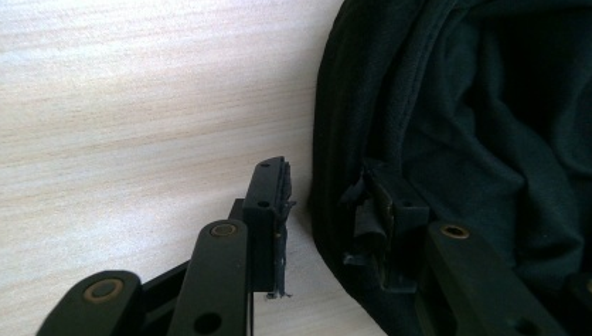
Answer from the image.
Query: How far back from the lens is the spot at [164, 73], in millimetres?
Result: 129 millimetres
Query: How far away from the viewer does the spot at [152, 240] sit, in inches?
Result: 5.3 inches
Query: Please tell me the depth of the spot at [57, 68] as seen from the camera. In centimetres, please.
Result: 11.8 centimetres
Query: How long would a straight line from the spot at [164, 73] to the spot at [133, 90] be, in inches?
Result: 0.6 inches
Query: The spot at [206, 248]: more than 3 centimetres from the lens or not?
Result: Yes
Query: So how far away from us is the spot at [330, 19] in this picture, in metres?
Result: 0.145 metres
